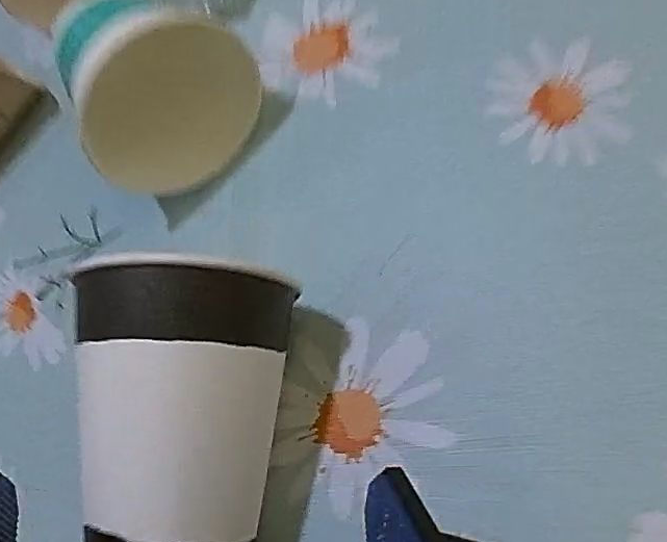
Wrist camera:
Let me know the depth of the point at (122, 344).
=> 16.8 cm
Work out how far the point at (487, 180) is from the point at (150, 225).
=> 14.2 cm
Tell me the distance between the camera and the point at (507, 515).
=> 17.8 cm
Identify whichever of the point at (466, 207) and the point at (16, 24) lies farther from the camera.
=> the point at (16, 24)
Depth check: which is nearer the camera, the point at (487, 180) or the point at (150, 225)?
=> the point at (487, 180)
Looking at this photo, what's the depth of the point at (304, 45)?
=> 26.9 cm
